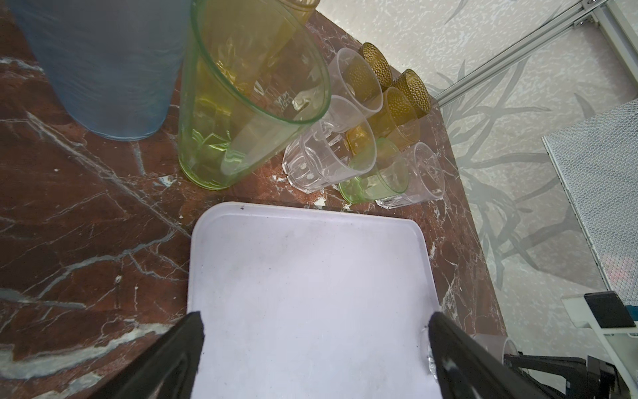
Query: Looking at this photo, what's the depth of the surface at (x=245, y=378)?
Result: Depth: 19.1 cm.
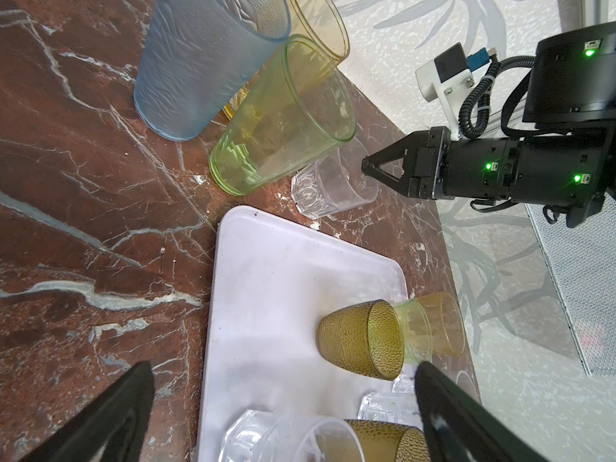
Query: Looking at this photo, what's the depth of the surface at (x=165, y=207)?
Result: Depth: 22.4 cm.
